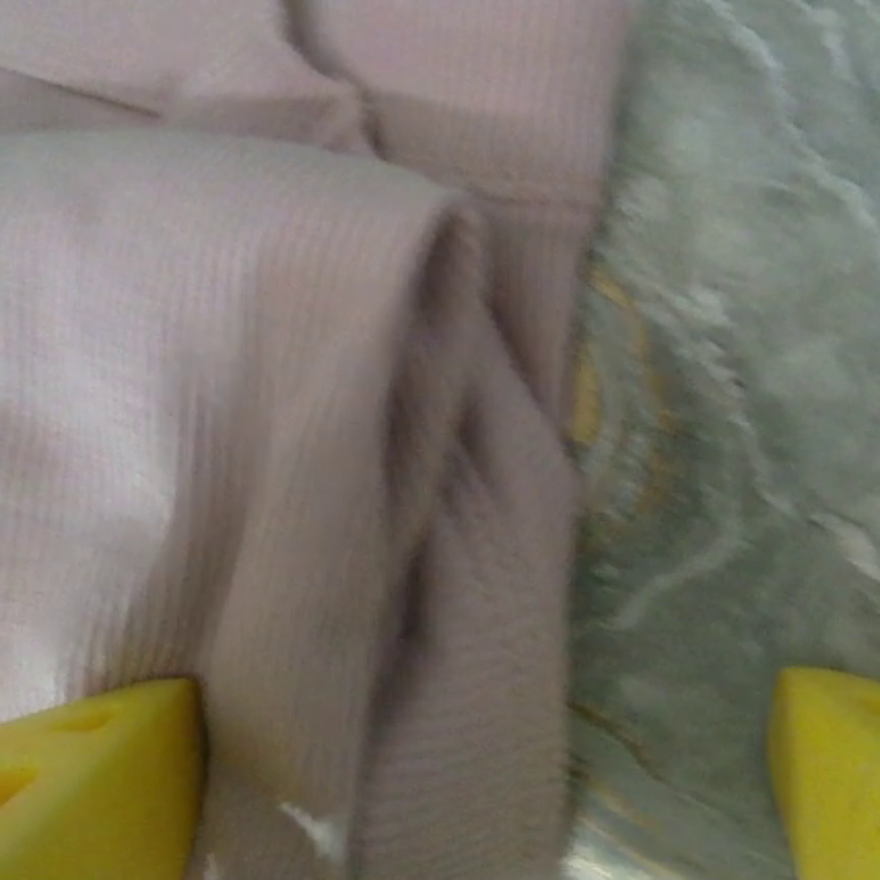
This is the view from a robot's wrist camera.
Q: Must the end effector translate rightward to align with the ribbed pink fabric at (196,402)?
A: no
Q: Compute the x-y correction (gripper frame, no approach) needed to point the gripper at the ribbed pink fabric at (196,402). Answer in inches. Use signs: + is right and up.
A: (-1.2, 1.4)
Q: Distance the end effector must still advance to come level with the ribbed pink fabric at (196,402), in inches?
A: 0.3
